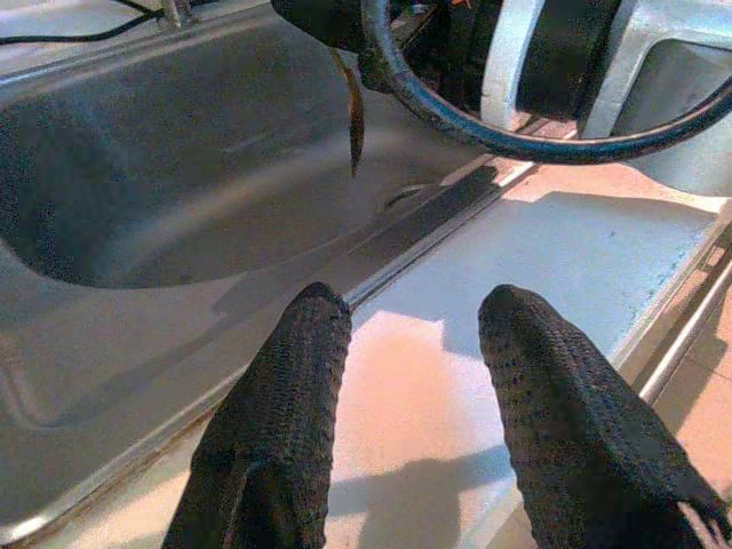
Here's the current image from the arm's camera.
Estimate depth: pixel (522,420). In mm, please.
76 millimeters.
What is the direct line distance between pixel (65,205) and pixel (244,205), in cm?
17.6 centimeters.
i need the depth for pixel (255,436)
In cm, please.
6.1 centimeters.
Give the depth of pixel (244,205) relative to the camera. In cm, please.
52.1 centimeters.
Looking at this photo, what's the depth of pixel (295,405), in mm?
66 millimeters.
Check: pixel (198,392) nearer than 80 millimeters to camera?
No.
